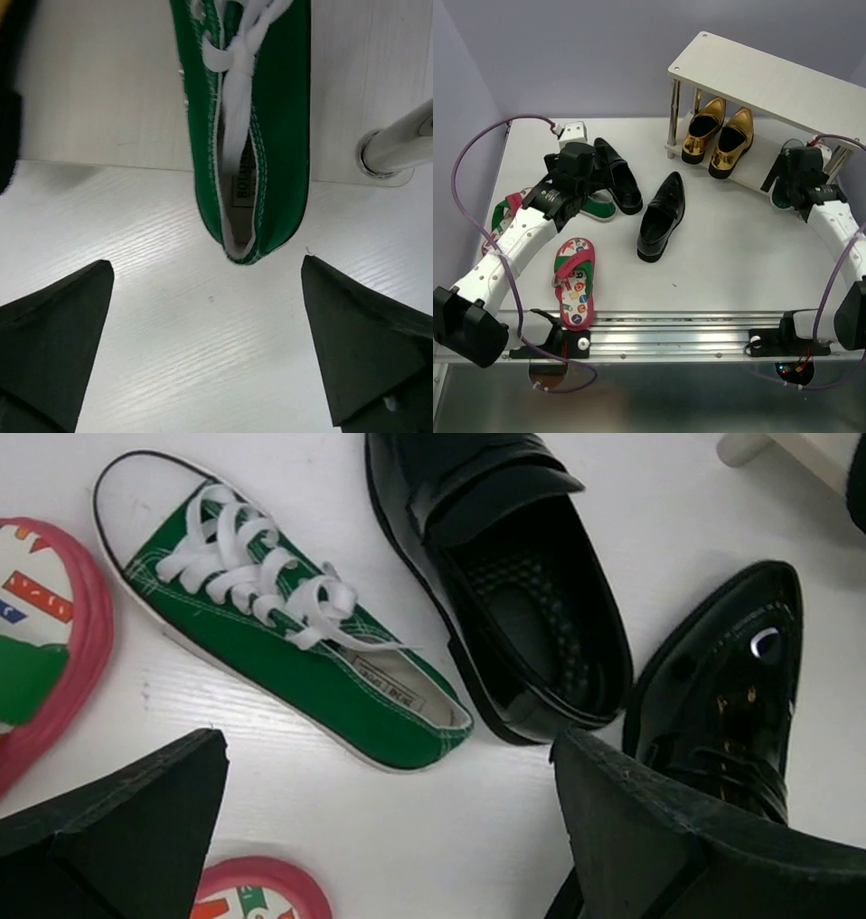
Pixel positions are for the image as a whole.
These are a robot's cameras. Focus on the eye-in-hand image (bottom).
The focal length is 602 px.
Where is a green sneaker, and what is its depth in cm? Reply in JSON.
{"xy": [287, 627], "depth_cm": 31.1}
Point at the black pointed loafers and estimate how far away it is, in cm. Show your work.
Position in the image: (500, 557)
Opposite edges: (404, 560), (569, 474)
Span in pixels = √((569 − 404)² + (560 − 474)²) = 186 px
Real span ≈ 10.8 cm
Depth = focal length × real span / span in pixels = 602 × 10.8 / 186 = 35.0 cm
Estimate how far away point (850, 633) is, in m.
0.414
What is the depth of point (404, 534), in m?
0.361
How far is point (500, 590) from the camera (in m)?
0.360
